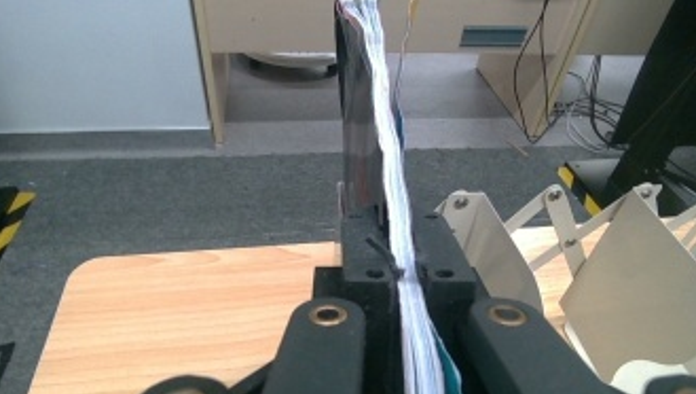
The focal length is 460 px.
Estimate the camera's range to the spot at x=159, y=136.
Roughly 1.58 m.
Estimate the distance from the camera to the spot at x=631, y=337.
Roughly 0.32 m.
Quick one: depth of the spot at x=108, y=119?
Roughly 1.51 m.
Please tell me the depth of the spot at x=64, y=170 as seen from the camera.
Roughly 1.47 m.
What distance separates the spot at x=481, y=102 from the camera?
Roughly 2.00 m.
